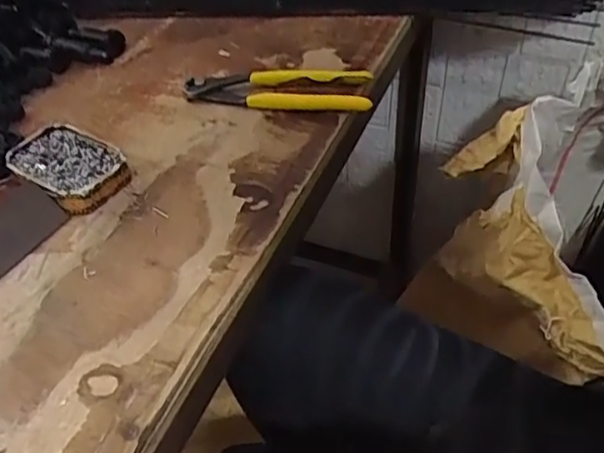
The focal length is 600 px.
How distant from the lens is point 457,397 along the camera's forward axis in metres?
0.41

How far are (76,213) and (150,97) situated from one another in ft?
0.50

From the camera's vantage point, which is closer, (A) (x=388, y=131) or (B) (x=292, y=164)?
(B) (x=292, y=164)

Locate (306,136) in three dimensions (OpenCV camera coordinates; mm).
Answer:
(4, -73, 487)

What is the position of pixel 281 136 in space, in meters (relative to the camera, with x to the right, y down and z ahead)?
(-0.017, -0.074, 0.493)

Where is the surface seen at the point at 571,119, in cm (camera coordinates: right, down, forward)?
(26.3, -10.5, 57.3)

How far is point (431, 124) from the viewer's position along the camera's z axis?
82.9 centimetres

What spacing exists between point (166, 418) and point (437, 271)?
0.38 m

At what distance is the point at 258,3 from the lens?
637 mm

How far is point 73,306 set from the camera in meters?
0.39

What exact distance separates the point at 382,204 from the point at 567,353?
53.0 centimetres

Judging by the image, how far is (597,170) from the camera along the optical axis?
79.0 cm

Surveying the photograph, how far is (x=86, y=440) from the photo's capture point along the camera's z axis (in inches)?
12.76

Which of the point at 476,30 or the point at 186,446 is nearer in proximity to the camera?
the point at 476,30

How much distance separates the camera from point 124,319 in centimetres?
38.2

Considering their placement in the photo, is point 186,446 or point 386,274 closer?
point 186,446

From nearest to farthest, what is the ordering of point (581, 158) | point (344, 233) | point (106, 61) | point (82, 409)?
1. point (82, 409)
2. point (106, 61)
3. point (581, 158)
4. point (344, 233)

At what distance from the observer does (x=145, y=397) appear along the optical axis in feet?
1.11

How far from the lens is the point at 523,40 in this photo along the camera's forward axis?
68.7 cm

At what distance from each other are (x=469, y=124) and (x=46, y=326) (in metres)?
0.62

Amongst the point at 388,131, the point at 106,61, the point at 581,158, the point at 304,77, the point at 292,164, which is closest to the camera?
the point at 292,164

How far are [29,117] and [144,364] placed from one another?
0.936 feet

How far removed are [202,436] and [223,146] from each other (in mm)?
615
